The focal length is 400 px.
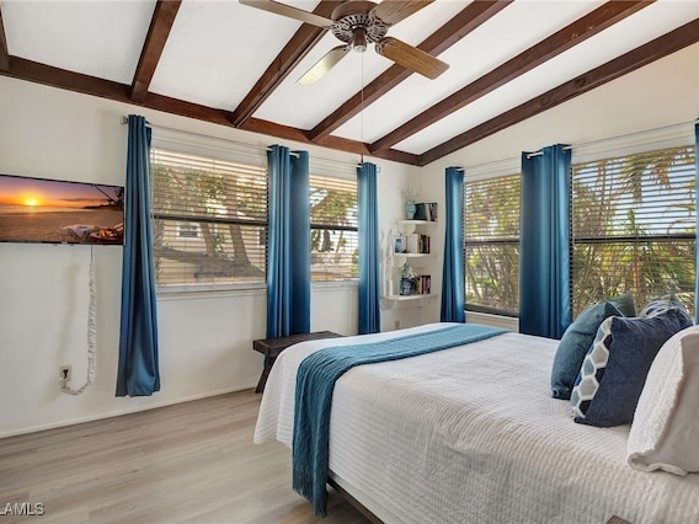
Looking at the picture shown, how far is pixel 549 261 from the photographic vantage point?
12.1ft

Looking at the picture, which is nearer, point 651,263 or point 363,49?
point 363,49

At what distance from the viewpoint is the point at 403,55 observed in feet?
7.32

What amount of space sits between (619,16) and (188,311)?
12.6ft

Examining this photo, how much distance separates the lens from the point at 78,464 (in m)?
2.43

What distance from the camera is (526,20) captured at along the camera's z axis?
2.77 meters

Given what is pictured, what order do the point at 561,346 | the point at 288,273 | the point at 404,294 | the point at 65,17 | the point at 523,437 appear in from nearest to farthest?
1. the point at 523,437
2. the point at 561,346
3. the point at 65,17
4. the point at 288,273
5. the point at 404,294

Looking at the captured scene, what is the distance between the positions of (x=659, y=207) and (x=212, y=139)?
3.77m

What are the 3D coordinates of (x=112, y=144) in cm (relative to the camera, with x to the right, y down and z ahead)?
(-183, -91, 315)

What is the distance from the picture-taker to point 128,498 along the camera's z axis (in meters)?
2.09

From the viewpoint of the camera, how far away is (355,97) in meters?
3.55

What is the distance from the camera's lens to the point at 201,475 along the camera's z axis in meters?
2.31

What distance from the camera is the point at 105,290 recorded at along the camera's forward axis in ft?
10.3

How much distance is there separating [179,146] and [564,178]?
3412mm

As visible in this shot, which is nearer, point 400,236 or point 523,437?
point 523,437

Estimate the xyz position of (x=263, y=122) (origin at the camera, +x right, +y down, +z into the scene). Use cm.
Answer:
(-82, -133, 387)

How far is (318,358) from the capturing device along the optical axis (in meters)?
2.06

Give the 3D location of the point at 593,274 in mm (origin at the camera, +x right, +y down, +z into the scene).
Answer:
(2182, 115, 3591)

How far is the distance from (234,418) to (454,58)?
10.8 feet

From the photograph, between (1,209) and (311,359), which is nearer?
(311,359)

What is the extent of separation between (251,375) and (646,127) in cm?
402

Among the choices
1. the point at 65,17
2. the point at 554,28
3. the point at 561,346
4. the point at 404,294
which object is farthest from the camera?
the point at 404,294

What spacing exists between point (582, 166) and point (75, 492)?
440cm
